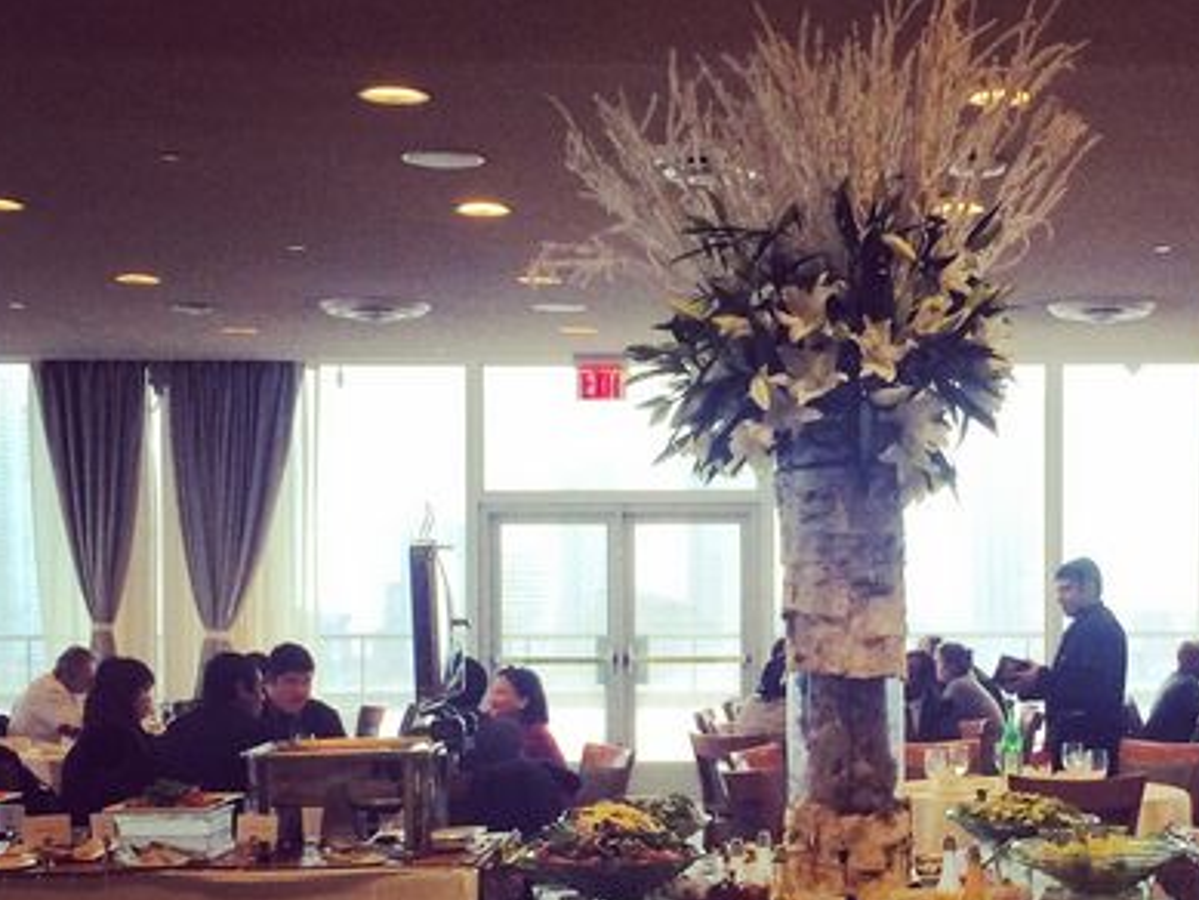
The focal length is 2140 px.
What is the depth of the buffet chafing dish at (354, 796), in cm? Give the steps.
Edges: (248, 800), (445, 795)
Physical span: about 38.1 cm
Apparent span = sqrt((445 - 248)^2 + (800 - 795)^2) = 197 px
Depth = focal length * physical span / apparent span = 2140 * 38.1 / 197 = 413.9 cm
